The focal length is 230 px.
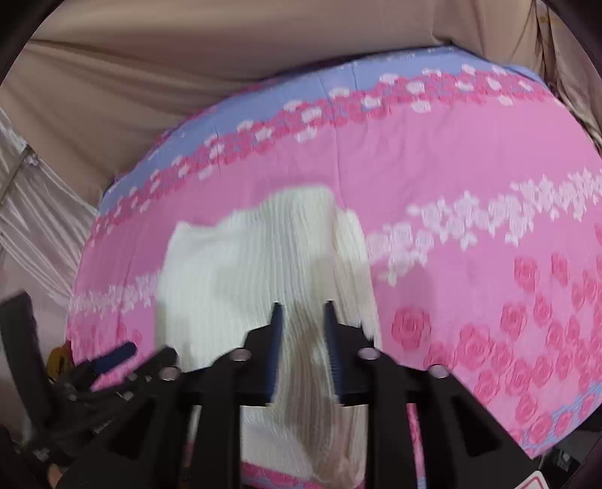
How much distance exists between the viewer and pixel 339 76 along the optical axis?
0.350m

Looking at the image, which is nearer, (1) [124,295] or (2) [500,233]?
(2) [500,233]

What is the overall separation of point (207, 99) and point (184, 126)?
0.321ft

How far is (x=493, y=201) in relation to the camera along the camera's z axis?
178mm

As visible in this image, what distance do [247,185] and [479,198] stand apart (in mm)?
288

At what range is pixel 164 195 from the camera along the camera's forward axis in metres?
0.390

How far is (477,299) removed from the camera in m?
0.156

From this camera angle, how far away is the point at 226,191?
1.040 ft

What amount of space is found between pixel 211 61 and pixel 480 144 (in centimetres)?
54.8

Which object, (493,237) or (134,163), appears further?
(134,163)

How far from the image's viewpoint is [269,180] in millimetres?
296

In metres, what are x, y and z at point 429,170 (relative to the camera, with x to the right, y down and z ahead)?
(0.142, -0.088, 0.219)

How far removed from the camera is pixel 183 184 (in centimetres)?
37.6

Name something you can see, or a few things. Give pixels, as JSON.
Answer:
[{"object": "pale pleated curtain", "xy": [34, 210]}]

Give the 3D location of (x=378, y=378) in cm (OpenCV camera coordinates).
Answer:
(2.5, 4.2, 6.4)

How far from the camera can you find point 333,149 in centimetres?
28.0

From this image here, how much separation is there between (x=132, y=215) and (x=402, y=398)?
1.849 feet

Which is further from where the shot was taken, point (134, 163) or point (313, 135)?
point (134, 163)
